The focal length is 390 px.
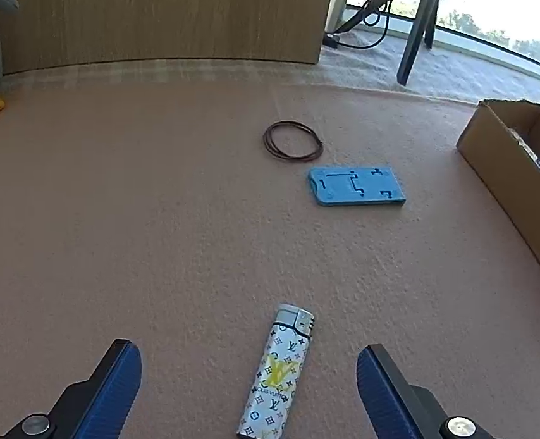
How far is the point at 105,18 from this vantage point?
33.8 centimetres

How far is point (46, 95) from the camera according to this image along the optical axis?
32.1cm

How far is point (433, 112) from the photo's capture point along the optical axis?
424 millimetres

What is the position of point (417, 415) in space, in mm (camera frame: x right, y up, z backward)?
(34, -44, -76)

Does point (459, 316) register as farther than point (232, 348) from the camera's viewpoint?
Yes

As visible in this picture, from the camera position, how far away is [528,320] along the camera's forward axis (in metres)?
0.27

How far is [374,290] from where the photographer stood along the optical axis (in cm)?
25.5

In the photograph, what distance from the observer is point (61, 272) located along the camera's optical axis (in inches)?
8.54

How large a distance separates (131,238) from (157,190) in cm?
4.5

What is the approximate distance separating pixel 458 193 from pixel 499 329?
0.14 meters

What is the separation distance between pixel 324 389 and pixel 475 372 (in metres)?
0.12

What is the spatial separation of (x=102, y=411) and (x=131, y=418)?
11.8 centimetres

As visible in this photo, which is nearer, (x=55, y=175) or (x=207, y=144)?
(x=55, y=175)

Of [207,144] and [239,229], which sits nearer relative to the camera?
[239,229]

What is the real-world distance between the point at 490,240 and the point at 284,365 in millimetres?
229

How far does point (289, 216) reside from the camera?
28.0 centimetres

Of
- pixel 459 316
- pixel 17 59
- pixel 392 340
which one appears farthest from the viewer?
pixel 17 59

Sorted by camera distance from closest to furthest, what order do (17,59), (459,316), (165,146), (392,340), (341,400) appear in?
1. (341,400)
2. (392,340)
3. (459,316)
4. (165,146)
5. (17,59)

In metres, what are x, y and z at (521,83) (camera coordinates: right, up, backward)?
(0.495, 0.273, -0.617)

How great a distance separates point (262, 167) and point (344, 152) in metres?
0.08

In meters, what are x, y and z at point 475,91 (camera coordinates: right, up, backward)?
(0.314, 0.198, -0.512)

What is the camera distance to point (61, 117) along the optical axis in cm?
30.4

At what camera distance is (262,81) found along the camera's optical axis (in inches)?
15.24
